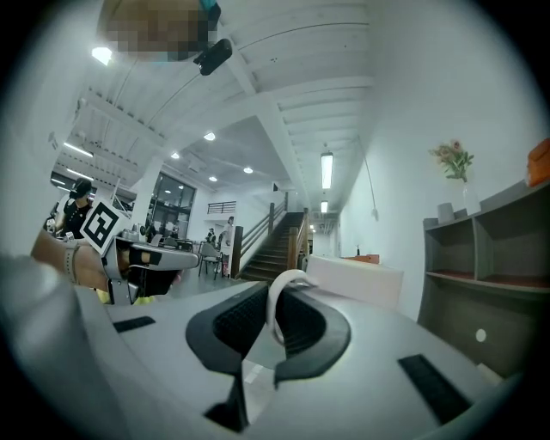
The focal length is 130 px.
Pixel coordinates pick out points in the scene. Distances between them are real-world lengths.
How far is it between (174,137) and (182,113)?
50.8cm

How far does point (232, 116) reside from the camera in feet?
4.409

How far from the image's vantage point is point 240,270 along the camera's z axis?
3162 mm

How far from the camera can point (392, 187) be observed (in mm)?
948

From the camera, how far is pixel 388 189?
3.329ft

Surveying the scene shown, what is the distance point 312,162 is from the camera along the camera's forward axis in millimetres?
2589

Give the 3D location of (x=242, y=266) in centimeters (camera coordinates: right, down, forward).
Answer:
(-85.5, 126.9, 328.4)

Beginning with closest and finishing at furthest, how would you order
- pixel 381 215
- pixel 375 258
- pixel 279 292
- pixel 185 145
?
1. pixel 279 292
2. pixel 375 258
3. pixel 381 215
4. pixel 185 145

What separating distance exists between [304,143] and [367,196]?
1.360 m

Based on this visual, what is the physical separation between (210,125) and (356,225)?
119.61 inches

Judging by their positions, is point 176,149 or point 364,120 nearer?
point 364,120

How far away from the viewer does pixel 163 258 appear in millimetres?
140

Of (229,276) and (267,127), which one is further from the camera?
(229,276)

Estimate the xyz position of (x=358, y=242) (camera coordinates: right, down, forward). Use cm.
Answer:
(121.7, 34.1, 167.4)

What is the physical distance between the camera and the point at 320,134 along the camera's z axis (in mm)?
1807

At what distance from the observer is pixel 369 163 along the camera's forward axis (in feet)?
4.659

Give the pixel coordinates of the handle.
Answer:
(271,302)

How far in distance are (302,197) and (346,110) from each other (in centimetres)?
278.8
